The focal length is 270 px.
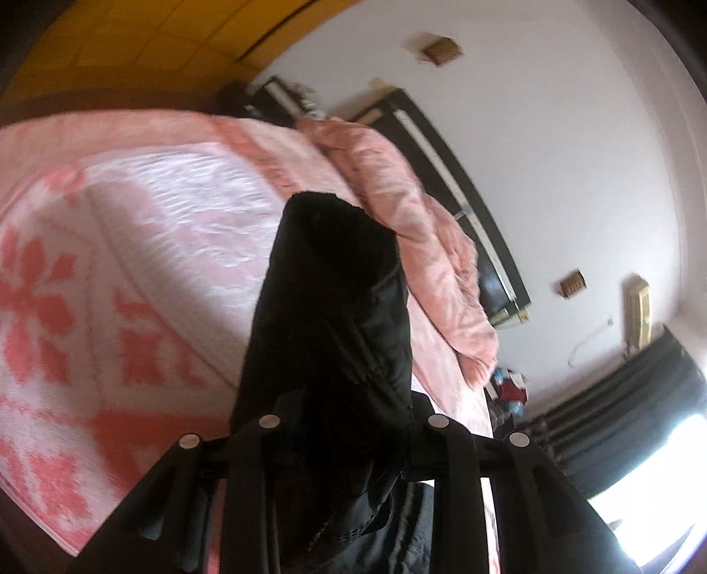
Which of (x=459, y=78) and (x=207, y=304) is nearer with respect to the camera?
(x=207, y=304)

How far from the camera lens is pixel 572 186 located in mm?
1455

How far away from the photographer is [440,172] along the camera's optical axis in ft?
5.375

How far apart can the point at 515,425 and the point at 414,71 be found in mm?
3569

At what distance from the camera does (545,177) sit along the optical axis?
58.74 inches

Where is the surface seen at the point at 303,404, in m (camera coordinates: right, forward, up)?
(-0.017, 0.088, -0.036)

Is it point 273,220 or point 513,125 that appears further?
point 513,125

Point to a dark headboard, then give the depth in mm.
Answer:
(464, 186), 1652 mm

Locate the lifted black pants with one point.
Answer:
(327,318)

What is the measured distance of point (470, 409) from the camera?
3.141ft

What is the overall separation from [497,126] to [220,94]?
6.363ft

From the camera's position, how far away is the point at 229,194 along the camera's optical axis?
373 mm

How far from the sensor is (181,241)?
259 millimetres

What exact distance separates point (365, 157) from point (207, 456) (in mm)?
1082

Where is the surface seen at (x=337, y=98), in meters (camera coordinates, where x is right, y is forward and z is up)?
(-0.113, 1.516, 1.408)

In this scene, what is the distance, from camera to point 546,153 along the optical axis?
1.407m

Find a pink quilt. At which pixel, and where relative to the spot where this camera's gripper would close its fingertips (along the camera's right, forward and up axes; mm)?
(420, 230), offset (249, 836, 294)

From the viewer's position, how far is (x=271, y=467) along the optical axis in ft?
0.201

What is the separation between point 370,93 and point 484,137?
840 millimetres

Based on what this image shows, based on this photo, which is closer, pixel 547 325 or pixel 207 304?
pixel 207 304
